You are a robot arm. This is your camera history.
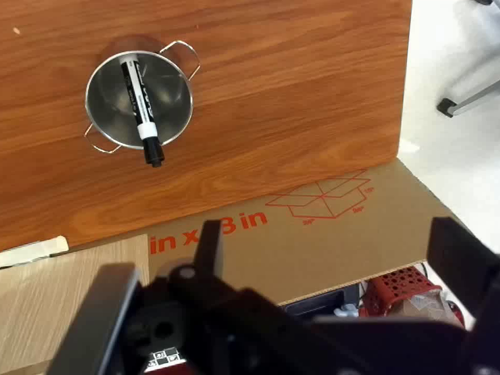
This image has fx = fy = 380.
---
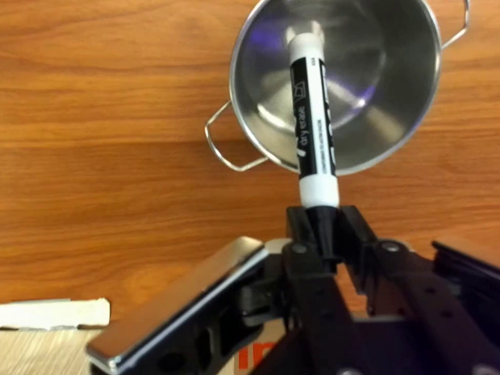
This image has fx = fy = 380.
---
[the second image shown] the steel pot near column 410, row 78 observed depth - 0.188 m
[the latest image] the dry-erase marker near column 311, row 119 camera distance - 0.174 m
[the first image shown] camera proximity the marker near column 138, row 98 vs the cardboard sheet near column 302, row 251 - The marker
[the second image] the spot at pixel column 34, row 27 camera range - 0.228 m
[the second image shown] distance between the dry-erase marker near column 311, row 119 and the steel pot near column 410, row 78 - 0.058 m
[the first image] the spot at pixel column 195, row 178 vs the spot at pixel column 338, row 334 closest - The spot at pixel column 338, row 334
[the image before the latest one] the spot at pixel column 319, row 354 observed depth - 0.073 m
